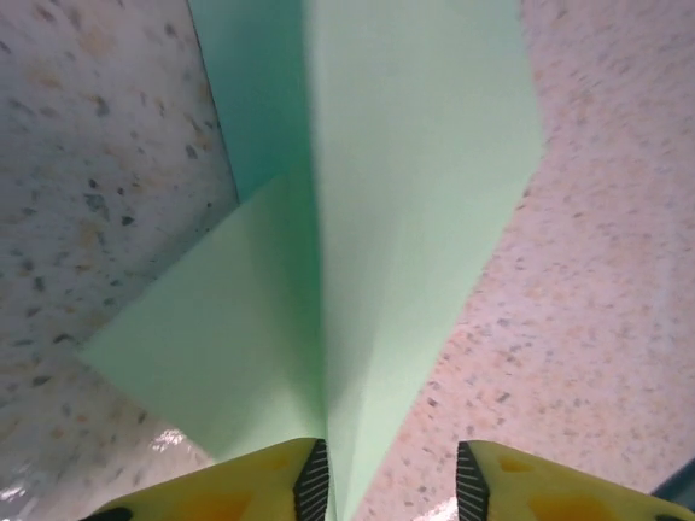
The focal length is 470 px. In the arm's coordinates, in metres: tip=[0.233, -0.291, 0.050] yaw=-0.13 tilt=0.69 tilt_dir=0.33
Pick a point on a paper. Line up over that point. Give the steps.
Paper: pixel (304, 322)
Going straight down, the gripper lands at: (307, 398)
Error right in the picture: about 0.000 m
Error up in the picture: about 0.021 m
Picture right, in the arm's axes = (cos(yaw), sin(yaw)) = (cos(-0.13), sin(-0.13)) = (0.992, -0.130)
Picture up, in the arm's axes = (-sin(yaw), cos(yaw)) = (0.130, 0.992)
Move = error right * picture right + error up * picture up = 0.000 * (0.992, -0.130) + 0.021 * (0.130, 0.992) = (0.003, 0.021) m
Target = tip + move = (0.233, -0.291) + (0.003, 0.021) = (0.236, -0.270) m
Distance to move = sqrt(0.003^2 + 0.021^2) = 0.021 m
Lined up to begin with (within 0.02 m)? 0.021 >= 0.02, so no
